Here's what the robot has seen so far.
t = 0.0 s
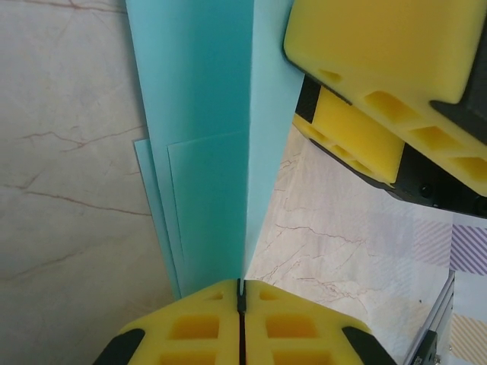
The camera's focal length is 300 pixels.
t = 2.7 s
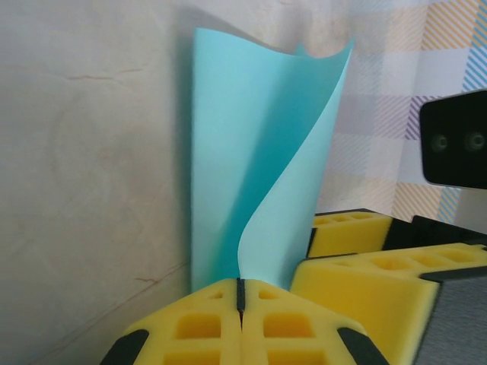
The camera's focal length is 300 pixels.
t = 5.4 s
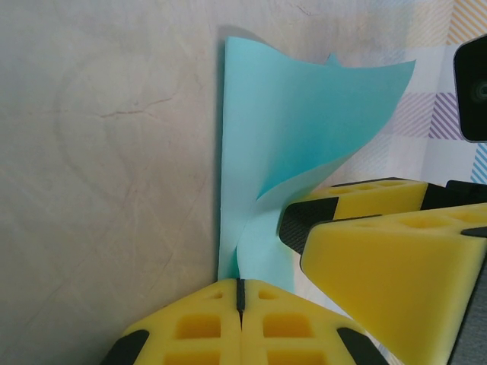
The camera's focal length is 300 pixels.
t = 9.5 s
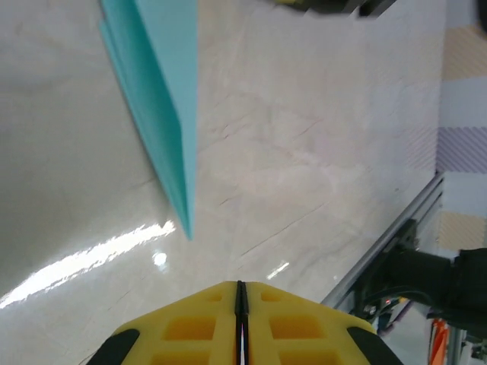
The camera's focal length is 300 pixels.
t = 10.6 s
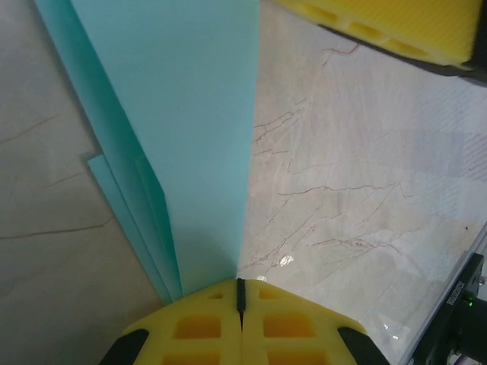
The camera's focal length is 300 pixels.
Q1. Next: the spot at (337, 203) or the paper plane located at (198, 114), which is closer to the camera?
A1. The paper plane located at (198, 114).

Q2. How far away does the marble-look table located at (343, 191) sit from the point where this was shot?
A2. 13.0 centimetres.

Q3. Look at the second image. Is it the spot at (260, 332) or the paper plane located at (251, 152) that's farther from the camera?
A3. The paper plane located at (251, 152).

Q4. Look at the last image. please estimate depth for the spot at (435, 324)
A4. 29.2 centimetres.

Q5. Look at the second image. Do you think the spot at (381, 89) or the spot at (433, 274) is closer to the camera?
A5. The spot at (433, 274).

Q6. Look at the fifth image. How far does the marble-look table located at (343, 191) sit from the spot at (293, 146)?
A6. 4.1 centimetres.

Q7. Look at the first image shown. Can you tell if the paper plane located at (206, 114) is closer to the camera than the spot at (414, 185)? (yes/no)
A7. Yes.

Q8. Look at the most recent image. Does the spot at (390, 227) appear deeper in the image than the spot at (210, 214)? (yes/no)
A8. Yes.

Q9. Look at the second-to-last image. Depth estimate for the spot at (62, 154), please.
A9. 10.6 centimetres.

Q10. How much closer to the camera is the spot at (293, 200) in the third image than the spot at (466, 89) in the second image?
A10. 43.8 centimetres.

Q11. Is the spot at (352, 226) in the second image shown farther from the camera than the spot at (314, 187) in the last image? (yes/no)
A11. Yes.

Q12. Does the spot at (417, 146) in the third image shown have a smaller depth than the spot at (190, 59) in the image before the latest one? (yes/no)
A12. No.

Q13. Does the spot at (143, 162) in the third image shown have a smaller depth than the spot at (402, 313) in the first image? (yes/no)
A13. Yes.

